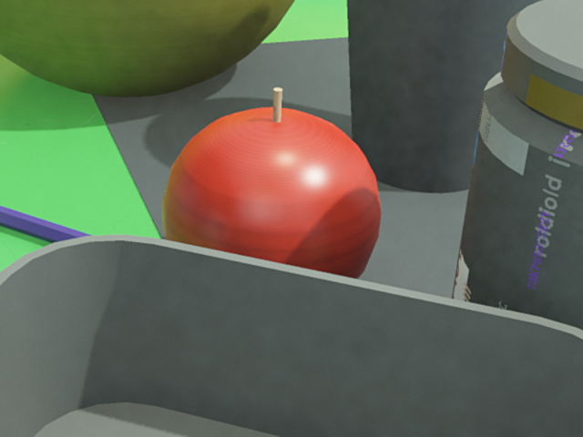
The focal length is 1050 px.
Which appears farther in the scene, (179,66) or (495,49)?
(179,66)

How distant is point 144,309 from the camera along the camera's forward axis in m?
0.274

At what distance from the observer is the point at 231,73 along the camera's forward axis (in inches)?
20.29

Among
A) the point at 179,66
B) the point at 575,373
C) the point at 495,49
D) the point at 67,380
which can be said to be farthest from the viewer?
the point at 179,66

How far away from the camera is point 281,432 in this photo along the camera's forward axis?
0.920 ft

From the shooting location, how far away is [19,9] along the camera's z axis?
0.419m

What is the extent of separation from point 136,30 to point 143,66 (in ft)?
0.073

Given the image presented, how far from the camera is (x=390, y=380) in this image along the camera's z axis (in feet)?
0.859

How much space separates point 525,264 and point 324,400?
6.2 cm

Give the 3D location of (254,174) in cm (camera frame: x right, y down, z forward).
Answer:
(-1.1, -1.3, 29.8)

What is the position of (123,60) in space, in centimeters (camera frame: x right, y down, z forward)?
(-7.0, -6.6, 43.5)

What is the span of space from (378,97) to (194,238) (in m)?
0.126

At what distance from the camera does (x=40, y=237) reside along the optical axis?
0.367 meters

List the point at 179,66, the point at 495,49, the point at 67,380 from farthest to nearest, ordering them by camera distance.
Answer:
the point at 179,66 > the point at 495,49 > the point at 67,380

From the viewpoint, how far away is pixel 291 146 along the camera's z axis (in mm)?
304

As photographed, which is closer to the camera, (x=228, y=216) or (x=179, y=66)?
(x=228, y=216)

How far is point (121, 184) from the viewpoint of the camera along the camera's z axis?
0.409 m

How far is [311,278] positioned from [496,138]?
57 millimetres

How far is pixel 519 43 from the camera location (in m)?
0.250

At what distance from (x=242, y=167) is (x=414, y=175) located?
12.8cm

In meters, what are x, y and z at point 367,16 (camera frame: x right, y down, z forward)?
(0.028, -0.075, 0.388)

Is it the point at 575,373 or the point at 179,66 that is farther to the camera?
the point at 179,66

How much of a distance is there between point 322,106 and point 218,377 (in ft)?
0.754
